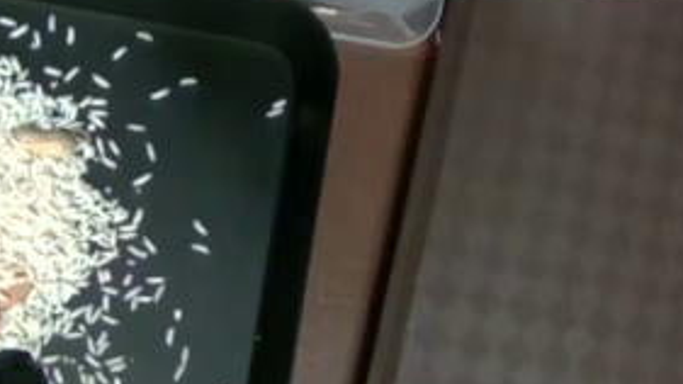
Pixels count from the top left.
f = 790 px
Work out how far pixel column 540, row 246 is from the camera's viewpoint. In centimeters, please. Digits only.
32.8
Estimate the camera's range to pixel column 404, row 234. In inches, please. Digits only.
12.5
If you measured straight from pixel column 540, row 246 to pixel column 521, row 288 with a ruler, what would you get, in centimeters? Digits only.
1.9
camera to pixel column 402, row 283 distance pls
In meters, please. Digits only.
0.316
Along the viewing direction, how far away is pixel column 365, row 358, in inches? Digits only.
12.4
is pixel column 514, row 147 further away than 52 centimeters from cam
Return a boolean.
False
